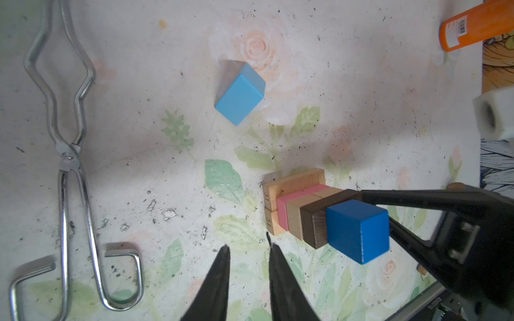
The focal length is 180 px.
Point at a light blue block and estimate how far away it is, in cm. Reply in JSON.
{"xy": [238, 102], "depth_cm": 16.4}
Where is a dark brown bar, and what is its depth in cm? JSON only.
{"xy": [313, 212], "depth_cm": 14.2}
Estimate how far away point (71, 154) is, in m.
0.123
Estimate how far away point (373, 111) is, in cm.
26.1
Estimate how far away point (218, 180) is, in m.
0.175
